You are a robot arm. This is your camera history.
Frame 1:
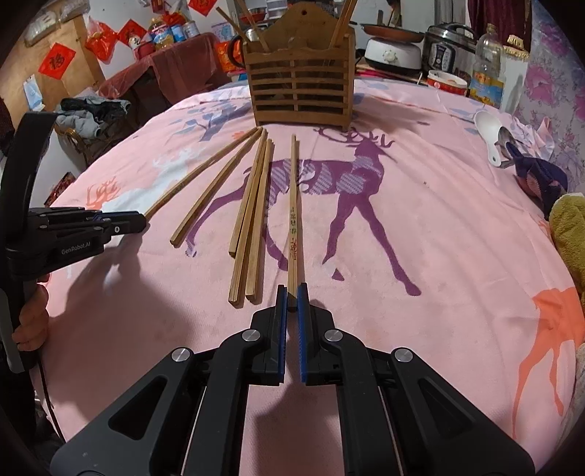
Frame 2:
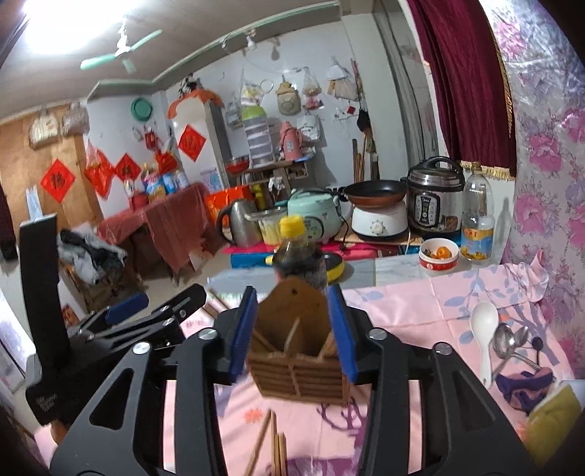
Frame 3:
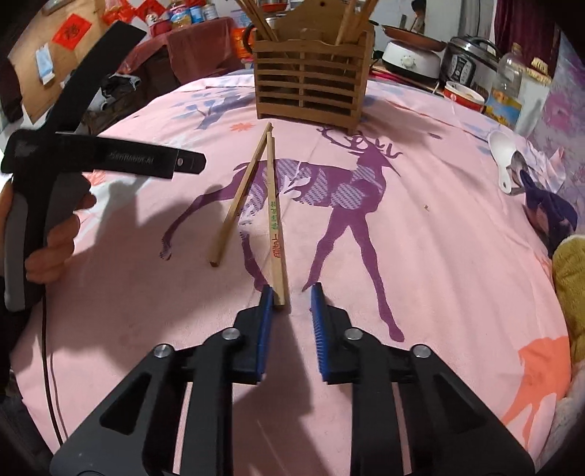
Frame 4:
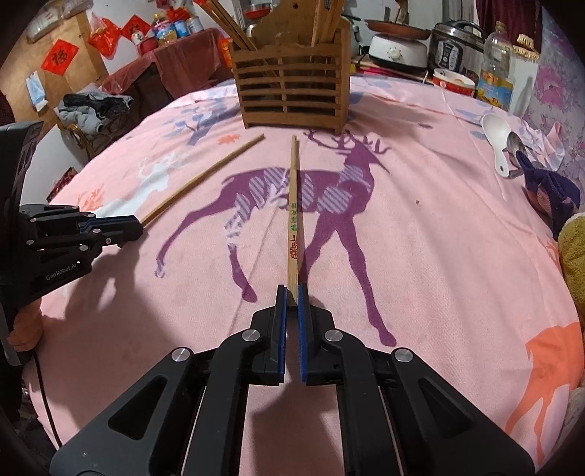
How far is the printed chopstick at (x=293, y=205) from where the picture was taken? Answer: 6.8 inches
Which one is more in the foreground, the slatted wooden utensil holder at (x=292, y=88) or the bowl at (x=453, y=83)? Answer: the slatted wooden utensil holder
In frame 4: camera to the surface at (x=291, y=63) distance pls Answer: 8.3 inches
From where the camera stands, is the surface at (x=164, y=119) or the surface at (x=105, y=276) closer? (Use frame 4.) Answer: the surface at (x=105, y=276)
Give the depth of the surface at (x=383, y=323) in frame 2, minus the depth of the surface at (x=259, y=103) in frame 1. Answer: 4.7 inches
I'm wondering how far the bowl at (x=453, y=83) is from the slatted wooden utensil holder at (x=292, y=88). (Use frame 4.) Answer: 17.3 inches
